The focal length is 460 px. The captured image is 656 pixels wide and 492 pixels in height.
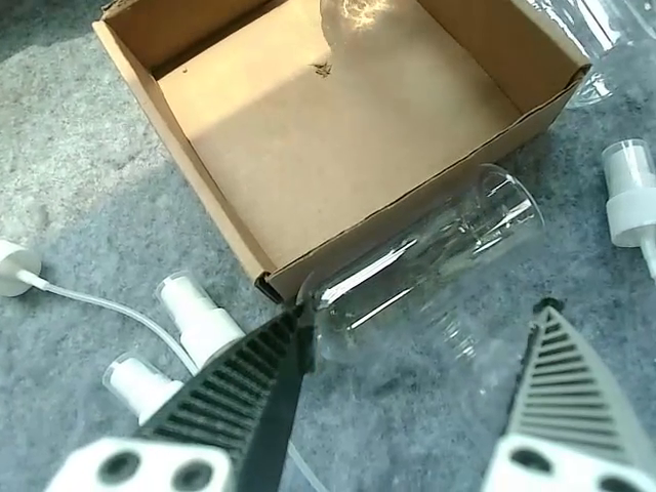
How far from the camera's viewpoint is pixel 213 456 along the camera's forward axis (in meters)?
0.076

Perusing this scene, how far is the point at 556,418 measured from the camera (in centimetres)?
8.3

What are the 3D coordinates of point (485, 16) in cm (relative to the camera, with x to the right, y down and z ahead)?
(7.0, -10.2, 20.7)

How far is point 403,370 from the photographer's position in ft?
0.622

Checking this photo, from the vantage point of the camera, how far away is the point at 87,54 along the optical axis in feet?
0.859

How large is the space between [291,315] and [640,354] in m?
0.146

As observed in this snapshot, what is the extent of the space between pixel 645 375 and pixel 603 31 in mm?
166

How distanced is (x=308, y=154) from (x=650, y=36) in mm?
179

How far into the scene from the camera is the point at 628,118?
214 mm

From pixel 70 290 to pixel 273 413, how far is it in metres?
0.160

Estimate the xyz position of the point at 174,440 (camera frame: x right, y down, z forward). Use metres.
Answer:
(-0.027, 0.035, 0.083)

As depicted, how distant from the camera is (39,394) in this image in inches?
7.97

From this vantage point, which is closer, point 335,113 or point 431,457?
point 431,457

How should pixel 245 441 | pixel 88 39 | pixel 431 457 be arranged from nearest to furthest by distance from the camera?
pixel 245 441, pixel 431 457, pixel 88 39

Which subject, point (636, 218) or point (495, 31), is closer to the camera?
point (636, 218)

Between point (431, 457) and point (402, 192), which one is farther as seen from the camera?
point (402, 192)

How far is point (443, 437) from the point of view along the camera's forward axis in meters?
0.180

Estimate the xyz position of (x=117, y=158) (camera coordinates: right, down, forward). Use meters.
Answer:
(-0.107, -0.044, 0.237)

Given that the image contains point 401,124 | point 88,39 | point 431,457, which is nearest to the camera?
point 431,457

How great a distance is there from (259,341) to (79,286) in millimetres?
143

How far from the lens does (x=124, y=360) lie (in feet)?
0.630

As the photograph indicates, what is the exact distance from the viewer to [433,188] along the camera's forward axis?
0.612ft

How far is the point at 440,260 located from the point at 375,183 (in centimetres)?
4.6
